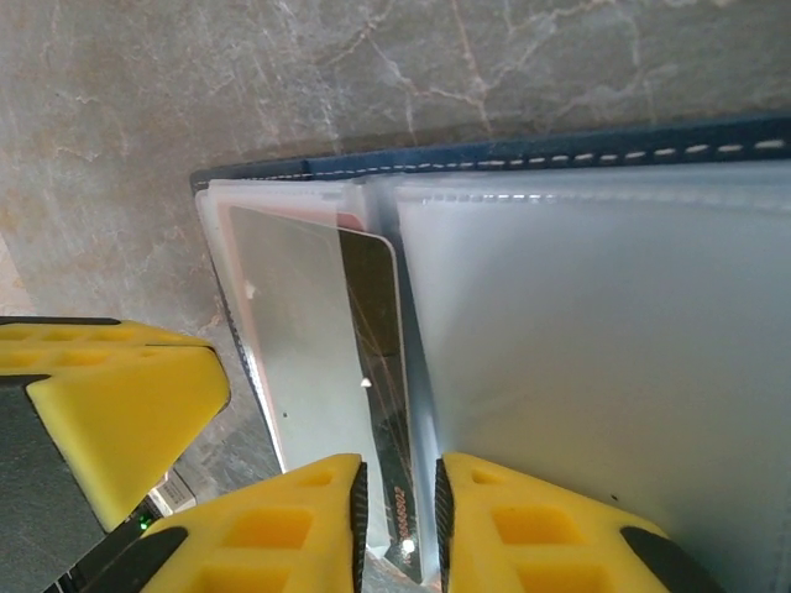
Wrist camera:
Which way to the grey card @ 298,335 from the tool tip, left or right? Format: JSON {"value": "left"}
How far forward until the jaws are level with the grey card @ 298,335 (inches)? Format: JSON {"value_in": 1.3}
